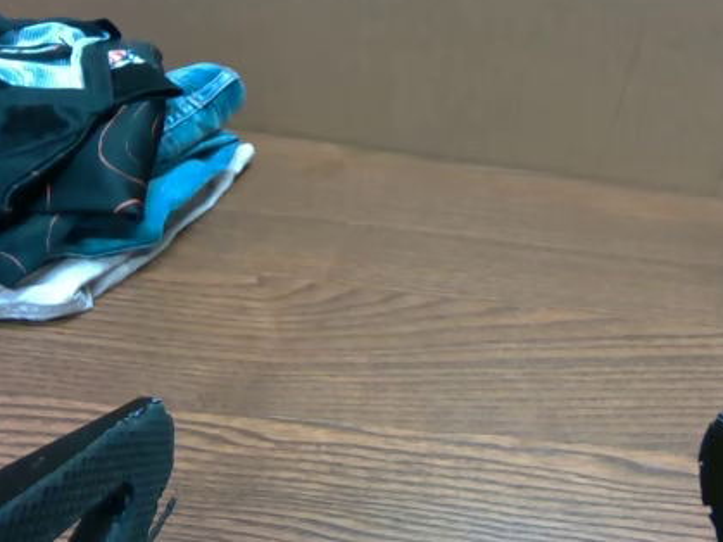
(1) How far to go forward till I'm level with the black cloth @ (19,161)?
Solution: About 22.7 centimetres along the axis.
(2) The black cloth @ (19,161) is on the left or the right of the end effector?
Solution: I'd say left.
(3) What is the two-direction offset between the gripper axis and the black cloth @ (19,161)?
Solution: Go 23.8 centimetres to the left and 2.9 centimetres down.
